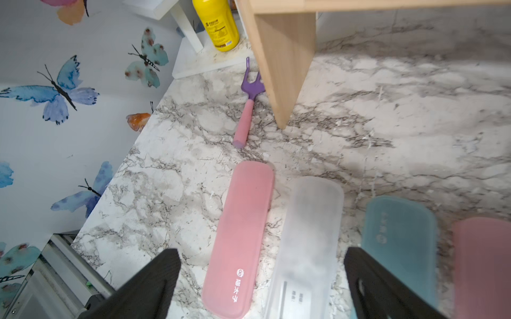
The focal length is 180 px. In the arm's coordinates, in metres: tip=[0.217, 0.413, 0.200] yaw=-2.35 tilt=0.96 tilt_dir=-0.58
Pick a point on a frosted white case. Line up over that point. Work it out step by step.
Frosted white case: pixel (306, 266)
Where the gripper would land: (294, 257)
Offset right in the picture ~ 0.015 m
Offset up in the picture ~ -0.011 m
Picture right, in the arm's axes = (cos(yaw), sin(yaw)) = (cos(-2.35), sin(-2.35)) = (-0.703, -0.711)
Picture up, in the arm's axes = (-sin(yaw), cos(yaw)) = (0.711, -0.703)
Move = offset right * picture right + offset up * picture up = 0.015 * (-0.703, -0.711) + (-0.011) * (0.711, -0.703) = (-0.018, -0.003) m
New position = tip + move = (0.217, 0.413) + (-0.018, -0.003) = (0.199, 0.410) m
Distance to move = sqrt((-0.018)**2 + (-0.003)**2) = 0.018 m
Lined up before moving (within 0.02 m)? 0.018 < 0.02, so yes
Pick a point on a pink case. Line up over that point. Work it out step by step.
Pink case: pixel (229, 281)
Where the gripper would land: (294, 257)
Offset right in the picture ~ -0.100 m
Offset up in the picture ~ -0.033 m
Picture right, in the arm's axes = (cos(yaw), sin(yaw)) = (cos(-2.35), sin(-2.35)) = (-0.703, -0.711)
Picture up, in the arm's axes = (-sin(yaw), cos(yaw)) = (0.711, -0.703)
Move = offset right * picture right + offset up * picture up = -0.100 * (-0.703, -0.711) + (-0.033) * (0.711, -0.703) = (0.047, 0.094) m
New position = tip + move = (0.217, 0.413) + (0.047, 0.094) = (0.264, 0.507) m
Distance to move = sqrt(0.047**2 + 0.094**2) = 0.105 m
Lined up before moving (within 0.02 m)? 0.105 >= 0.02, so no
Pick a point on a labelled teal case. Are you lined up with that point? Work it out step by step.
Labelled teal case: pixel (400, 226)
Where the gripper would land: (294, 257)
Offset right in the picture ~ 0.136 m
Offset up in the picture ~ 0.033 m
Picture right, in the arm's axes = (cos(yaw), sin(yaw)) = (cos(-2.35), sin(-2.35)) = (-0.703, -0.711)
Picture up, in the arm's axes = (-sin(yaw), cos(yaw)) = (0.711, -0.703)
Move = offset right * picture right + offset up * picture up = 0.136 * (-0.703, -0.711) + 0.033 * (0.711, -0.703) = (-0.072, -0.120) m
New position = tip + move = (0.217, 0.413) + (-0.072, -0.120) = (0.145, 0.293) m
Distance to move = sqrt((-0.072)**2 + (-0.120)**2) = 0.140 m
Lined up (within 0.02 m)? 0.140 >= 0.02, so no
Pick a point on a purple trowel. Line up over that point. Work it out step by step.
Purple trowel: pixel (254, 88)
Where the gripper would land: (294, 257)
Offset right in the picture ~ -0.060 m
Offset up in the picture ~ 0.316 m
Picture right, in the arm's axes = (cos(yaw), sin(yaw)) = (cos(-2.35), sin(-2.35)) = (-0.703, -0.711)
Picture up, in the arm's axes = (-sin(yaw), cos(yaw)) = (0.711, -0.703)
Move = offset right * picture right + offset up * picture up = -0.060 * (-0.703, -0.711) + 0.316 * (0.711, -0.703) = (0.267, -0.179) m
New position = tip + move = (0.217, 0.413) + (0.267, -0.179) = (0.484, 0.234) m
Distance to move = sqrt(0.267**2 + (-0.179)**2) = 0.321 m
Lined up before moving (within 0.02 m)? 0.321 >= 0.02, so no
